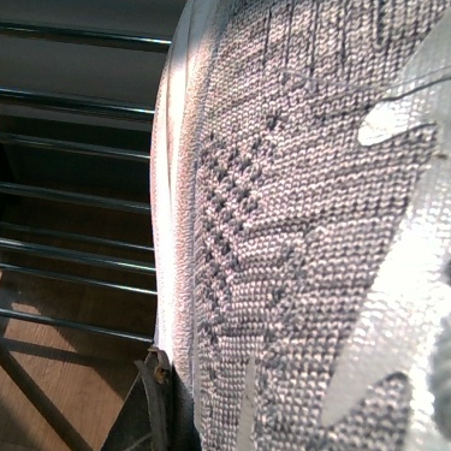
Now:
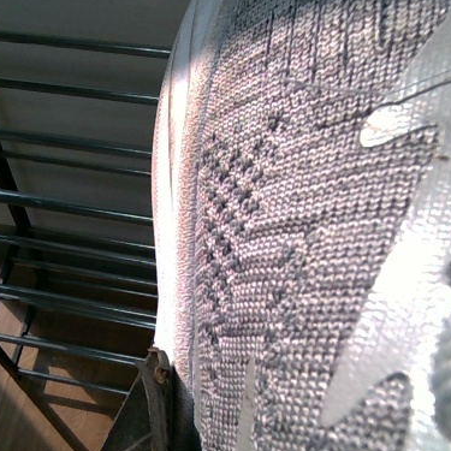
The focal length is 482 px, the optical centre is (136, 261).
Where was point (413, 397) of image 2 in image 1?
on the gripper
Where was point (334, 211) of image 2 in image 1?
moved
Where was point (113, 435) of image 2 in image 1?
on the gripper
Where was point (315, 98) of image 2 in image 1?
moved
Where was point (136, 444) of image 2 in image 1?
on the gripper
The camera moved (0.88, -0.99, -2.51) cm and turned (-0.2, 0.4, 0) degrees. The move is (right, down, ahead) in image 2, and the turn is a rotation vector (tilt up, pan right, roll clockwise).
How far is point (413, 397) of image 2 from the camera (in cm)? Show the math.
Match in image 1: it moves with the camera, so can't triangulate
Estimated depth ≈ 5.6 cm
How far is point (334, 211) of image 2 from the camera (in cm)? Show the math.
Match in image 1: it moved, so can't triangulate
Estimated depth ≈ 6.8 cm
